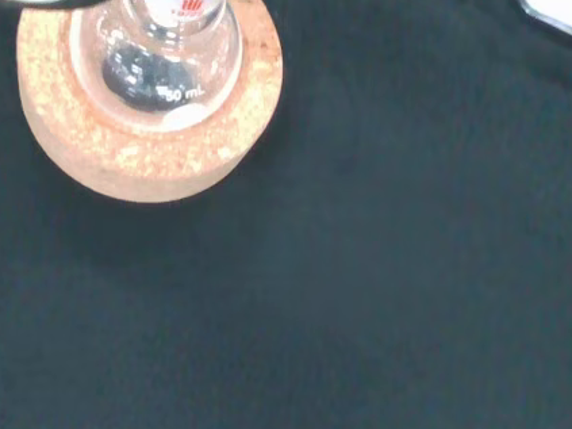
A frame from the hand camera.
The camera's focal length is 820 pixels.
Point (495, 295) — depth? I need it in inches. Answer in a sentence. From where the picture was taken, point (495, 295) is about 11.4 inches away.
Checking: how far is point (336, 367) from my camera right now? I need it in inches. Answer in a sentence. Judging by eye, point (336, 367) is 10.5 inches from the camera.
If I drew a straight line from point (495, 295) to point (403, 11), how long would it be? I need it in inches. Answer in a sentence. The direct distance between point (495, 295) and point (403, 11) works out to 4.3 inches.
How far is point (256, 122) from me, looking through this camera? I need it in inches. Answer in a sentence. From where the picture was taken, point (256, 122) is about 9.8 inches away.
What's the depth of point (472, 225) in this frame? I need it in inches. Answer in a sentence. The camera's distance to point (472, 225) comes out to 11.6 inches.
Say which is more distant from the camera: point (68, 148) or point (560, 269). Answer in a sentence. Of the pair point (68, 148) and point (560, 269), the one farther out is point (560, 269).
Estimate the camera's range to point (403, 11). I need it in inches. Answer in a sentence. The depth of point (403, 11) is 12.1 inches.
how far is it point (336, 367) to point (68, 148)
I need it in inches. Answer in a sentence. Measured in 3D, the distance from point (336, 367) to point (68, 148) is 4.3 inches.
